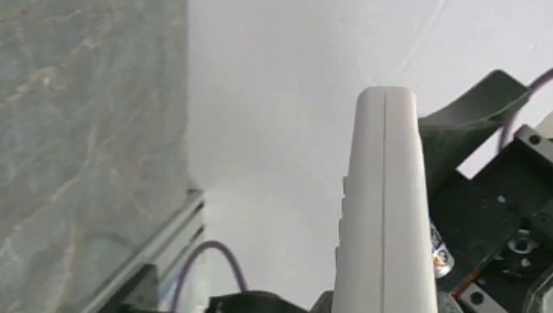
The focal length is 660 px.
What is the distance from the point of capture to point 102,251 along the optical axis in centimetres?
49.6

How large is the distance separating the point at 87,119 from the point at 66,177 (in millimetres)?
47

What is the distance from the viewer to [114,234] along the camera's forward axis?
522 mm

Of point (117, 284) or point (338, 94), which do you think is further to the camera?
point (338, 94)

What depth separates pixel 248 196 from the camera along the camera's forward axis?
0.792 meters

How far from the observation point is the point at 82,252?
46.3 centimetres

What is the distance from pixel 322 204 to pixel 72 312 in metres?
0.384

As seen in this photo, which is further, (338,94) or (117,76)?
(338,94)

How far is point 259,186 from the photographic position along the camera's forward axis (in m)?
0.787

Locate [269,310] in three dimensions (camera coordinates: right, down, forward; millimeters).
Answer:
(-4, 111, 471)

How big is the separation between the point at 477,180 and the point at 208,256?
0.560 meters

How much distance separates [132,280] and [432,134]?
0.369 meters

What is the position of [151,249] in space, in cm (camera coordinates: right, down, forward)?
(-10.8, 8.4, 60.4)

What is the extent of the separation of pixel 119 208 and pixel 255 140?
272 mm

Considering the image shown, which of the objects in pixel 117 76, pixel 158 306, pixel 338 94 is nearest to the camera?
pixel 117 76

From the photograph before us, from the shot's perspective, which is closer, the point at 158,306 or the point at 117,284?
the point at 117,284

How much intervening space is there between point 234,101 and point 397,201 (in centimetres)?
65.4

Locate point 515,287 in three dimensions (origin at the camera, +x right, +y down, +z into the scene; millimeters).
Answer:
(106, 58, 274)

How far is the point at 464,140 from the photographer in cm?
27.2

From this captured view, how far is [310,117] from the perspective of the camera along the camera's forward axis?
0.761 metres

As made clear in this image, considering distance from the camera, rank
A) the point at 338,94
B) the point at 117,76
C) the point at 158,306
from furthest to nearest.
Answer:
1. the point at 338,94
2. the point at 158,306
3. the point at 117,76

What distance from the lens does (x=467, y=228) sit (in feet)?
0.909

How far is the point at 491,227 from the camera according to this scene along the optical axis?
274 millimetres
